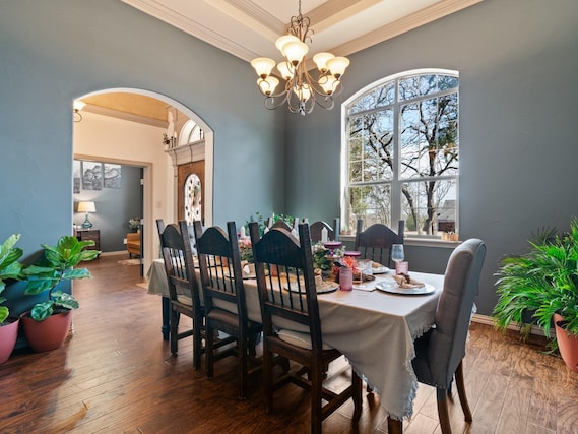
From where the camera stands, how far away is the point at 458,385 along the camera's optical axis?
66.7 inches

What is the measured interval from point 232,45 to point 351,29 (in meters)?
1.67

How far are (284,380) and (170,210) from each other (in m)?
4.81

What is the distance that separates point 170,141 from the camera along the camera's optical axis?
5965 mm

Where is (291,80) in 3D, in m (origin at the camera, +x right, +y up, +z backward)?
(0.02, 1.26, -2.77)

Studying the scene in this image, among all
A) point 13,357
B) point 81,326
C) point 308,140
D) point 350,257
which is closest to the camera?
point 350,257

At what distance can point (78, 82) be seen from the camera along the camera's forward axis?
3.07 m

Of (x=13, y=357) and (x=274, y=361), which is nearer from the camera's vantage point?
(x=274, y=361)

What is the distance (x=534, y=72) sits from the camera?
2.88 m

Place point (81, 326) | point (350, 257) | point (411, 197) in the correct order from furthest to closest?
point (411, 197) > point (81, 326) > point (350, 257)

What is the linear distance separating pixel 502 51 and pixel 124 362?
4.64 meters

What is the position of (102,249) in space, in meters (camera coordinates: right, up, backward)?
(-5.25, -0.92, -8.67)

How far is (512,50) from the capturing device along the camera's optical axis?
3.01 metres

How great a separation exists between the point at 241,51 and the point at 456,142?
323cm

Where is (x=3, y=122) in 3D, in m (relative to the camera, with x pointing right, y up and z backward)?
(-2.47, 0.82, -2.71)

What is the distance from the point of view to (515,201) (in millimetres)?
2991

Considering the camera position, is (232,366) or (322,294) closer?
(322,294)

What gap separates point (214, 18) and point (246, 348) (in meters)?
3.81

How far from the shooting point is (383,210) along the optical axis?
162 inches

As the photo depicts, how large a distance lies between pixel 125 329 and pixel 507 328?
390 centimetres

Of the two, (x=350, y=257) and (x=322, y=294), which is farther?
(x=350, y=257)

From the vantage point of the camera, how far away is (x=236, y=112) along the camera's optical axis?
4.49m

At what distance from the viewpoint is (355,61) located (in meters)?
4.30
